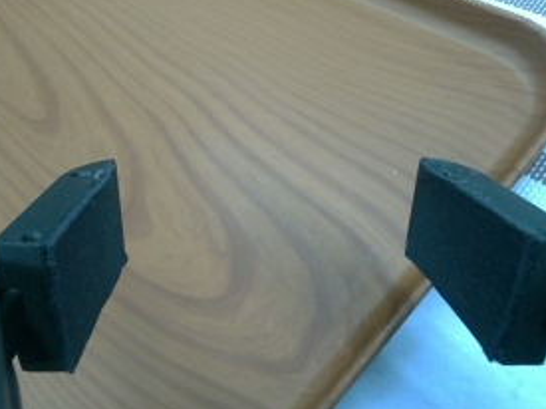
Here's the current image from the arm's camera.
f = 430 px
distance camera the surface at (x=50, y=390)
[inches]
The depth is 5.5 in.
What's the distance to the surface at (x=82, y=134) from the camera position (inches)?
It's roughly 7.3 in from the lens.
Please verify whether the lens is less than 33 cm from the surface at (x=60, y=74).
yes
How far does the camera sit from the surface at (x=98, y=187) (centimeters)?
That's 8.6 cm.
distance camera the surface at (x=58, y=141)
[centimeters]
That's 18.7 cm.
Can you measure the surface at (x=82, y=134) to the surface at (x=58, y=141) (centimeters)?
I get 1.2 cm.
